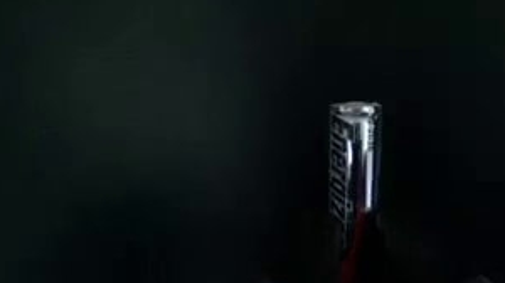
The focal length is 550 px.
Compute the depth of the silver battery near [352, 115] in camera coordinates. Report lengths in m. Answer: Around 0.101 m.
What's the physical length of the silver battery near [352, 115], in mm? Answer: It's 24 mm long.
